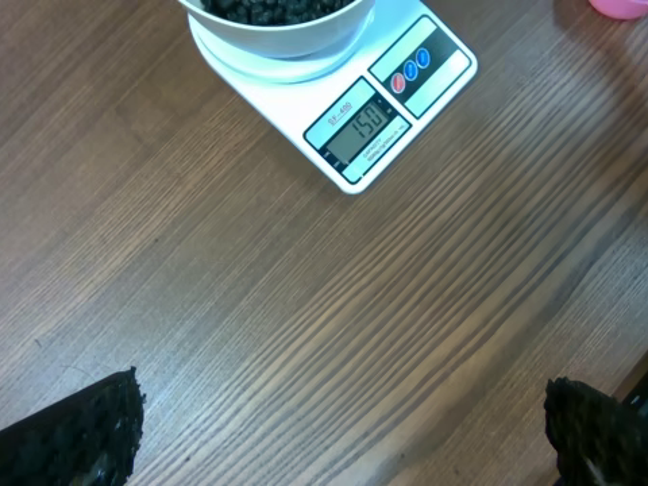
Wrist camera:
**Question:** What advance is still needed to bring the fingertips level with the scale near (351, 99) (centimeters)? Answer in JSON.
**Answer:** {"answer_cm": 27.6}

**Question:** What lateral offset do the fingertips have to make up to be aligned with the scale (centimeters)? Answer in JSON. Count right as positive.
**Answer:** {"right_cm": -0.3}

